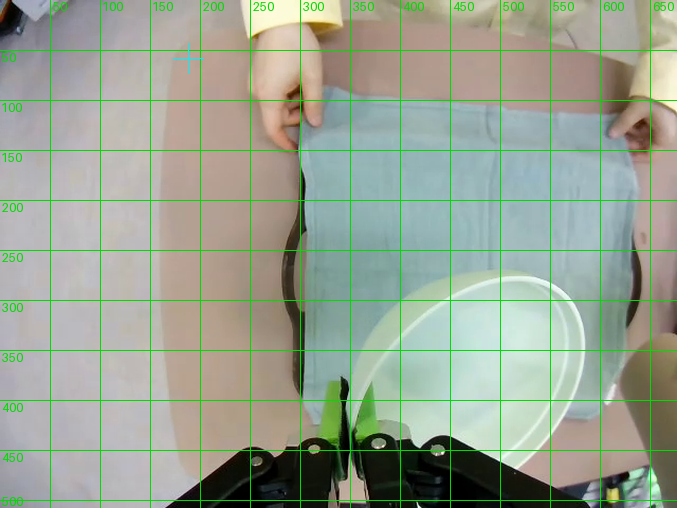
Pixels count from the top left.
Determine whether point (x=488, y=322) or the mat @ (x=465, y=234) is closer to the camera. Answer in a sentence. Point (x=488, y=322) and the mat @ (x=465, y=234) differ in depth, and the closer of them is point (x=488, y=322).
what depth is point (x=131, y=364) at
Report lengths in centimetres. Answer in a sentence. By my estimate, point (x=131, y=364) is 105.2 centimeters from the camera.
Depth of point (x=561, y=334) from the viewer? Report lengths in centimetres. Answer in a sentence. The camera is separated from point (x=561, y=334) by 17.7 centimeters.
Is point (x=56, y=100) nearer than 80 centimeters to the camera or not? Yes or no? no
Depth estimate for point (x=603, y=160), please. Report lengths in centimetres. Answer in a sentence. Point (x=603, y=160) appears at a camera distance of 38.7 centimeters.
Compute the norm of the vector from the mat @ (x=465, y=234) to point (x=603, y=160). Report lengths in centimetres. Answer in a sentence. The Euclidean distance from the mat @ (x=465, y=234) to point (x=603, y=160) measures 22.2 centimeters.
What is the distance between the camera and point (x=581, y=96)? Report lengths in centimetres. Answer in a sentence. The z-distance from the camera to point (x=581, y=96) is 39.5 centimeters.
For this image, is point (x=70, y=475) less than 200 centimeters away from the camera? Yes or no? yes
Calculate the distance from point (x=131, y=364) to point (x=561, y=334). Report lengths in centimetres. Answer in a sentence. The segment joining point (x=131, y=364) and point (x=561, y=334) has a length of 118.5 centimeters.
